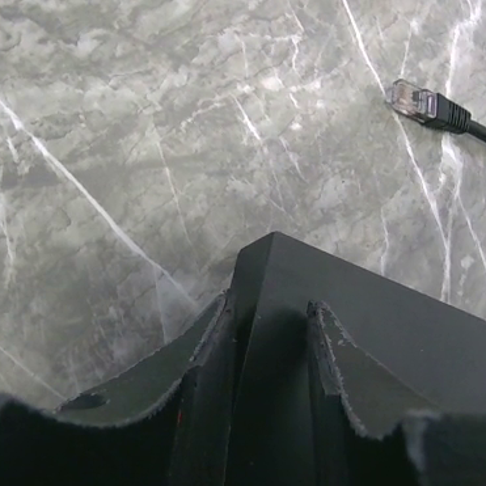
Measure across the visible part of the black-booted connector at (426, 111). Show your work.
Actual size ~ 1.6 cm
Edge pixels: (421, 124), (435, 93)
Size in pixels = sqrt((435 - 421)**2 + (124 - 93)**2) = 34 px
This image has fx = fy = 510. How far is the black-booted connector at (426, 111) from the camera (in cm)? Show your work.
Distance from the camera = focal length * actual size / size in pixels = 510 * 1.6 / 34 = 24.0 cm
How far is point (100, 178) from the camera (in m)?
0.16
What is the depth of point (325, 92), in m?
0.21
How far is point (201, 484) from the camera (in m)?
0.09
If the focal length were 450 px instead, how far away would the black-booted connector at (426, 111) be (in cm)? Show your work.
Distance from the camera = focal length * actual size / size in pixels = 450 * 1.6 / 34 = 21.2 cm
